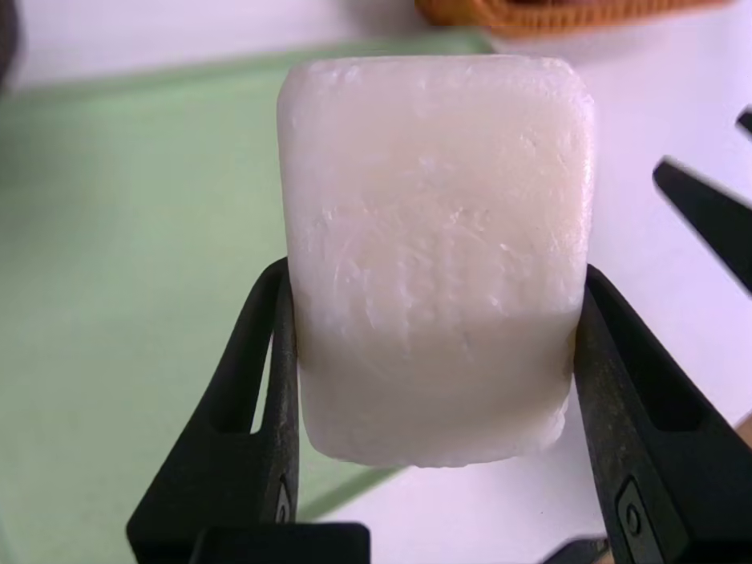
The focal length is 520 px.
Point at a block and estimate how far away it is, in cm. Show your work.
Location: (432, 248)
Endpoints: (435, 56), (440, 466)
Apparent span = sqrt((440 - 435)**2 + (466 - 56)**2) = 410 px
Actual span ~ 8.2 cm
Distance from the camera = focal length * actual span / apparent span = 520 * 8.2 / 410 = 10.4 cm
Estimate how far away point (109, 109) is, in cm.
26.8
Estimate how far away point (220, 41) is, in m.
0.29
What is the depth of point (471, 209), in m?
0.10
